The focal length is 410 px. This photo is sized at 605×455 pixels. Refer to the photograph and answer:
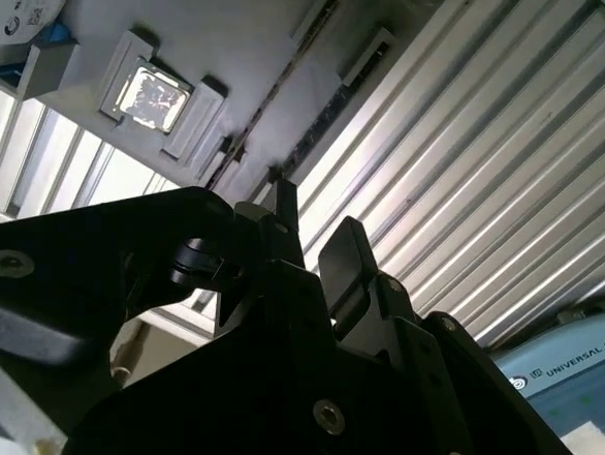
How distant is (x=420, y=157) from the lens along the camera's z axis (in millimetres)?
282

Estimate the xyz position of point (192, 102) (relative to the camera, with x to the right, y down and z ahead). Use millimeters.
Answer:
(-67, -76, 249)

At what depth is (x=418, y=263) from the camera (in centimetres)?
32.4

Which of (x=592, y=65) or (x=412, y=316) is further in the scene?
(x=592, y=65)

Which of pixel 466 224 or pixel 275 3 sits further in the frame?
pixel 466 224

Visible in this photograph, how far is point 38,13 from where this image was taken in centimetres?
20.8

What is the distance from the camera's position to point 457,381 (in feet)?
0.328

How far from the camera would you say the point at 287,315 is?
80 mm

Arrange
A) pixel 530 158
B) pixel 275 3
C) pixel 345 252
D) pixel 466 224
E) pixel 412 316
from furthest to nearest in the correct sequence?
1. pixel 466 224
2. pixel 530 158
3. pixel 275 3
4. pixel 345 252
5. pixel 412 316

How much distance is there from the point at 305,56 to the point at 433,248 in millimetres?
172

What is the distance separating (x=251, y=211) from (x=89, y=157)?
0.210 metres

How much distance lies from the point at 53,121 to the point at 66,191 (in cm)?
5.1

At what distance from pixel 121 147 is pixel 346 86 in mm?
153

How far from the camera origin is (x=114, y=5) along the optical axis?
0.754 ft

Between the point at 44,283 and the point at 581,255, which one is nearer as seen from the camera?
the point at 44,283

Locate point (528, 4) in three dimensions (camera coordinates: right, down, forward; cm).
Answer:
(13.1, -12.9, 23.6)

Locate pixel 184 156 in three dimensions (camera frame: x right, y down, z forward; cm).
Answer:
(-7.7, -4.6, 26.4)

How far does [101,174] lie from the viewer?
0.287m

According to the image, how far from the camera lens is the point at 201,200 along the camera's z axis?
0.108m

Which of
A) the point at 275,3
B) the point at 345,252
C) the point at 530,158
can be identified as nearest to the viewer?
the point at 345,252

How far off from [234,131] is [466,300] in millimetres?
234

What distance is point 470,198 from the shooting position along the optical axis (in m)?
0.296
